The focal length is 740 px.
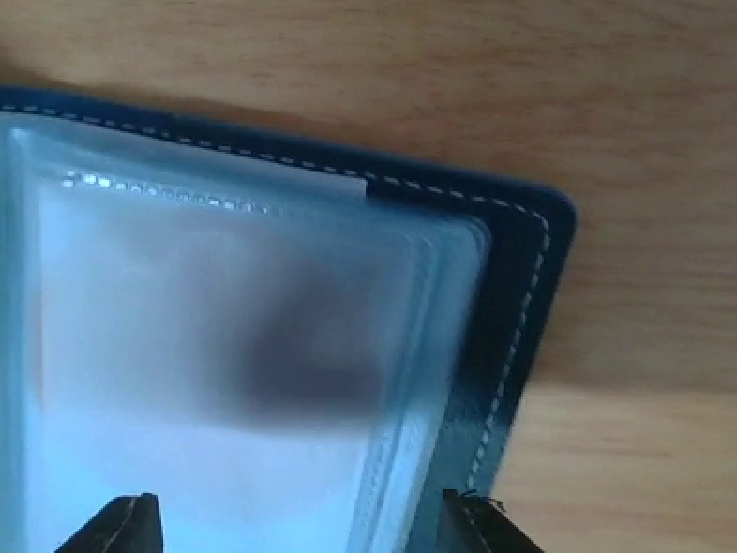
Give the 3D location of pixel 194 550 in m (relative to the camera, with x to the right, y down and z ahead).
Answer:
(-0.029, 0.046, 0.122)

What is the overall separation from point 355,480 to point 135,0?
7.9 centimetres

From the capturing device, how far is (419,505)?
0.123 m

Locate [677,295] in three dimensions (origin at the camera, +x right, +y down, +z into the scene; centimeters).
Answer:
(4.4, 0.3, 11.1)

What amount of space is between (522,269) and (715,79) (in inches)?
1.36

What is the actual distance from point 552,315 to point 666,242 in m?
0.019

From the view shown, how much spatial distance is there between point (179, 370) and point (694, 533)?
89mm

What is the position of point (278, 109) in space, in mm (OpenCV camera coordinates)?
(-13, -24, 104)

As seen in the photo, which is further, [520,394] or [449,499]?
[520,394]

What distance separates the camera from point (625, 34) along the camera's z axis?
0.319 feet

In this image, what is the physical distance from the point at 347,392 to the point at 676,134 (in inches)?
2.28

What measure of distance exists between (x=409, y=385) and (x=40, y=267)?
59mm

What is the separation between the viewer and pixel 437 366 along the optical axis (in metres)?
0.113

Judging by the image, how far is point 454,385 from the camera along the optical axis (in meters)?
0.116

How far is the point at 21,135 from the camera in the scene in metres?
0.101

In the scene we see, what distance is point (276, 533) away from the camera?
121 mm

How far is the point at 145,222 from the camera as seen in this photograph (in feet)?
0.341

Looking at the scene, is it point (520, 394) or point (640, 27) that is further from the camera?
point (520, 394)

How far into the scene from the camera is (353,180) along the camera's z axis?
105 mm

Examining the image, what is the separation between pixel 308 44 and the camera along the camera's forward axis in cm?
10.0
